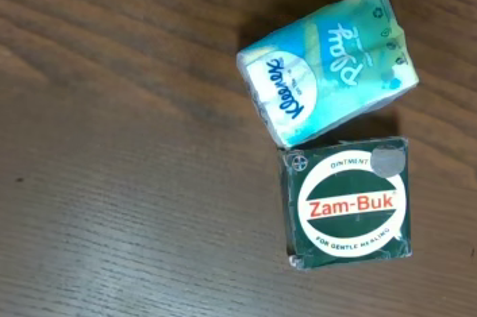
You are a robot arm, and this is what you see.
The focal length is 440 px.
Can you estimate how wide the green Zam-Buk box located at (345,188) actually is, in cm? 6.3
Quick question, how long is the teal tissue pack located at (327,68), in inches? 3.0
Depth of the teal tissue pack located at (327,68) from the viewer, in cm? 20.2
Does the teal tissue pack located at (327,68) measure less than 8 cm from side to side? yes
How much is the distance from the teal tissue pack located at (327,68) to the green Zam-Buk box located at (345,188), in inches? 2.3
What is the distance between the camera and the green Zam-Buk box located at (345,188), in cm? 22.3
